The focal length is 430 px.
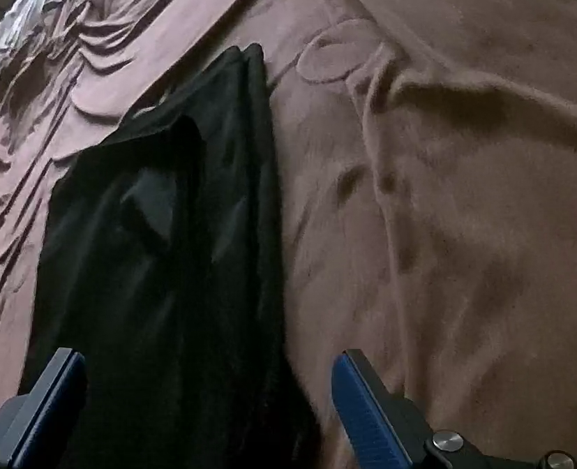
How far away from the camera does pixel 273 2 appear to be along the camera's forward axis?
11.36 inches

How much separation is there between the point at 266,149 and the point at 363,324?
104 millimetres

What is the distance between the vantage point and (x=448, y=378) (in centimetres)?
12.8

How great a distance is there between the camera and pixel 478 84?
16.4 centimetres

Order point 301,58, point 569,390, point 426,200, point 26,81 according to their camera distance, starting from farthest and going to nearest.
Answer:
point 26,81 > point 301,58 > point 426,200 > point 569,390

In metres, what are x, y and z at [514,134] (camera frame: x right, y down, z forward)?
(0.085, -0.037, 0.148)

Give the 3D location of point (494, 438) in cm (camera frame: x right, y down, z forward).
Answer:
(6.4, 5.8, 11.3)

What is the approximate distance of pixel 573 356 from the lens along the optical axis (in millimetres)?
109

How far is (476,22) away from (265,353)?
6.86 inches

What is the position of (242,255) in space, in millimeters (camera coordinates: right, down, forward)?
(-20, 9, 195)

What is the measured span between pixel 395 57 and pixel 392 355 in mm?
134

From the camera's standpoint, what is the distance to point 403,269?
0.152 metres

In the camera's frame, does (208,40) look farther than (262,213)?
Yes

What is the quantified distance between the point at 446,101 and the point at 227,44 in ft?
0.625

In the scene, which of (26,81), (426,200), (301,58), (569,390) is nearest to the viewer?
(569,390)

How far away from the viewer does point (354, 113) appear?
0.198m

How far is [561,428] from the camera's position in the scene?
4.02 inches

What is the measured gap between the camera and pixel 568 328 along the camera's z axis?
0.114 meters

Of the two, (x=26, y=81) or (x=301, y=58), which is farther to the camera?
(x=26, y=81)

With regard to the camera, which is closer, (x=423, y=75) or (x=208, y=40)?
(x=423, y=75)

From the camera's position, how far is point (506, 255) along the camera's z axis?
13.5 centimetres

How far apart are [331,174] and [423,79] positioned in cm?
6.0
